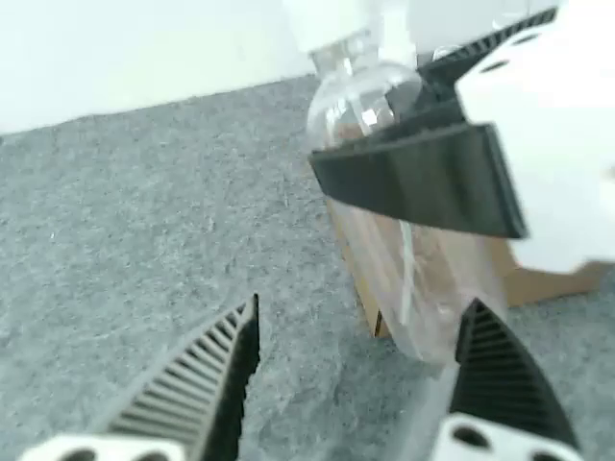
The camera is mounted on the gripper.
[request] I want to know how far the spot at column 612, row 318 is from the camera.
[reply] 24.9 cm.
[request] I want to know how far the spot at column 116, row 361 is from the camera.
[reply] 25.4 cm.
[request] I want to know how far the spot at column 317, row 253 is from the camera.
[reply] 28.4 cm.
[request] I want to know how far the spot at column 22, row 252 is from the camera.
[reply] 30.1 cm.
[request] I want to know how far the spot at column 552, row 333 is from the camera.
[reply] 24.6 cm.
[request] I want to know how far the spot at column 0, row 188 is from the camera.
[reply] 33.5 cm.
